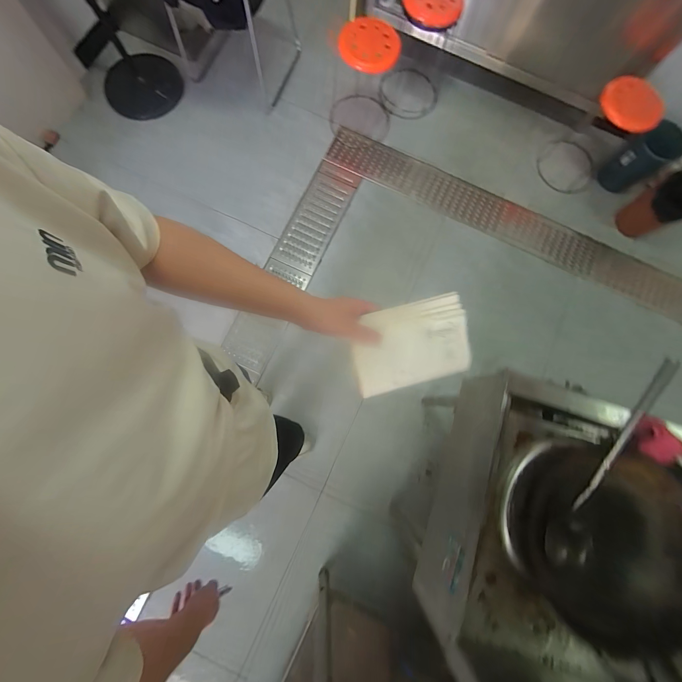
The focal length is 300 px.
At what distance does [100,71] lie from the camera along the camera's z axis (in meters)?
1.753

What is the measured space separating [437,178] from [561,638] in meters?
1.967

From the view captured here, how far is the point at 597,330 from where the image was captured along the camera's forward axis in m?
1.553

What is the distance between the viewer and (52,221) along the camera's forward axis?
0.235 meters

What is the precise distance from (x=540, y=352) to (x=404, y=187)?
47.69 inches

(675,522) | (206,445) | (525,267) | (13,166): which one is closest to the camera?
(13,166)

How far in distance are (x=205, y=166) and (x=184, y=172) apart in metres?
0.124

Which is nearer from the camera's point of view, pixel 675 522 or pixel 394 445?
pixel 675 522

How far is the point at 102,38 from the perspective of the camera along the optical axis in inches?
66.43

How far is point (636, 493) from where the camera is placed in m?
0.657

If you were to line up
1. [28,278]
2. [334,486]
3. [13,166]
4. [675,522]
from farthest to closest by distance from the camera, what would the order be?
[334,486]
[675,522]
[13,166]
[28,278]

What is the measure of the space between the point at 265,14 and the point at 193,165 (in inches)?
42.21

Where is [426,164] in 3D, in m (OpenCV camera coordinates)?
(0.516, -1.063, 1.786)

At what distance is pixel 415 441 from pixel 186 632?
122.2 cm

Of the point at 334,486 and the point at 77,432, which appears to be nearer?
the point at 77,432

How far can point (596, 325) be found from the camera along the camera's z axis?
1557 millimetres

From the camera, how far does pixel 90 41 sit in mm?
1692

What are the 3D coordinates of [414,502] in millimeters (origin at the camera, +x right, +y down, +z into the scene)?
(341, 753, 1384)

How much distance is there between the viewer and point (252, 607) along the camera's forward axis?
1.369 m

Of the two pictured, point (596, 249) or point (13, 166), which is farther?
point (596, 249)

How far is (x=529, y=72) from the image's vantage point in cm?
174.4

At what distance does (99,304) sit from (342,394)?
1.256m

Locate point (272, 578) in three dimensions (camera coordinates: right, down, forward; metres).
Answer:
(-0.325, 1.125, 1.403)
